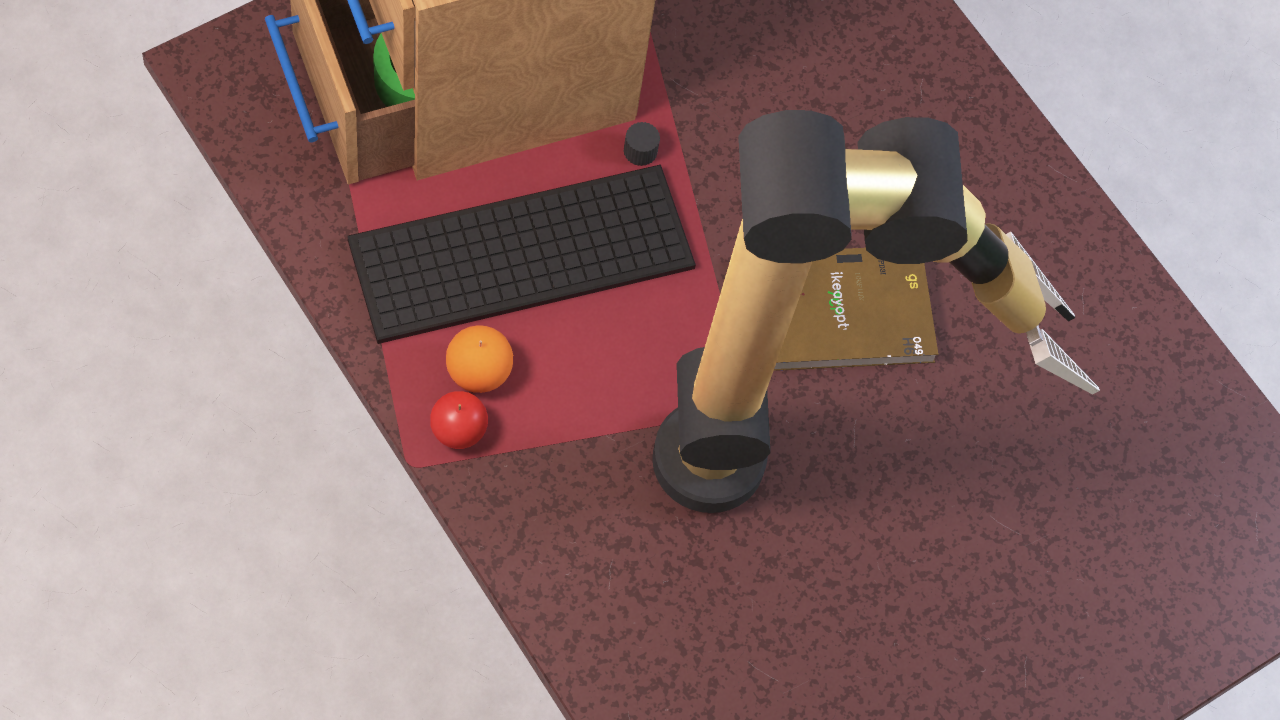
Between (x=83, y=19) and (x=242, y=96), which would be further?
(x=83, y=19)

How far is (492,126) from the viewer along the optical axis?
9.071 feet

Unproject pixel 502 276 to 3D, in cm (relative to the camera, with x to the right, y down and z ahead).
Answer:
(-14.9, -9.0, 275.2)

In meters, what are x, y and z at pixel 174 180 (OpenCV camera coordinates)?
(-0.685, -0.264, 3.745)

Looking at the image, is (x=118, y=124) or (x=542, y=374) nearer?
(x=542, y=374)

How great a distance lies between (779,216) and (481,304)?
700 millimetres

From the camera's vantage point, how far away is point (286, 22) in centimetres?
278.0

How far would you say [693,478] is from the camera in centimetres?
265.1

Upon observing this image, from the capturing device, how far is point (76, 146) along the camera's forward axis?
12.322 ft

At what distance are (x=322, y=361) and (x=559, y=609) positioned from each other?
1.121 meters

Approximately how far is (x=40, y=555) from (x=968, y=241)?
168.9 centimetres

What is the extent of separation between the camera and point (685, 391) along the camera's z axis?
8.374ft

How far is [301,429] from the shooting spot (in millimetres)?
3594

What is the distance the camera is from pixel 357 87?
284.4 cm

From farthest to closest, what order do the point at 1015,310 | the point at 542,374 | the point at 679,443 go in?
1. the point at 542,374
2. the point at 679,443
3. the point at 1015,310

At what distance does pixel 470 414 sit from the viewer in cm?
264.0

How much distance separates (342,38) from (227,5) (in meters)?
1.068
